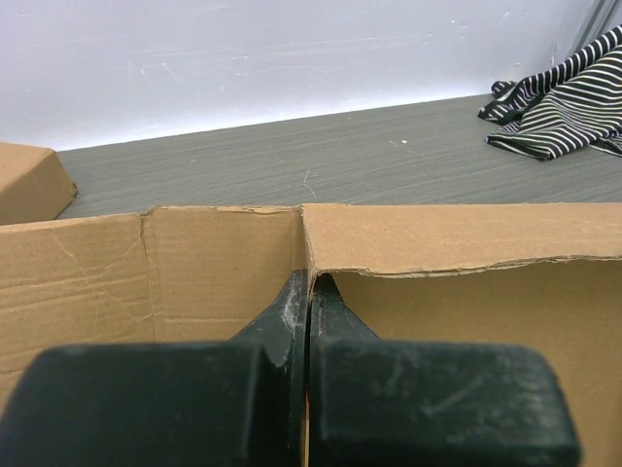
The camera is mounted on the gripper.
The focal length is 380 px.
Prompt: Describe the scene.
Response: A dark two-fingered gripper is at the edge of an open cardboard box, with one of the box's walls running between its fingers. Behind it is a grey wood-grain surface with a striped dark-and-white cloth at the right and another piece of brown cardboard at the left. A pale, plain wall is at the back.

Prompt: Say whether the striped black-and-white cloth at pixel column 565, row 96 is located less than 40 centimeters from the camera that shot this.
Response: No

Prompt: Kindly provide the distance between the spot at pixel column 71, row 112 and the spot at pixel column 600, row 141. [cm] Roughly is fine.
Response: Roughly 72 centimeters

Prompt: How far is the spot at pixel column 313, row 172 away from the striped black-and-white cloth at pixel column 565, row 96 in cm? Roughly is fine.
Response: Roughly 40 centimeters

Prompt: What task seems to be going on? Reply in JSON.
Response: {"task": "gripping or moving part of an open cardboard box"}

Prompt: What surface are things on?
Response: They are on a grey surface with a wood-grain look, next to a pale wall.

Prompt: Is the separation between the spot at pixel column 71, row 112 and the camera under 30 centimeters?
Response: No

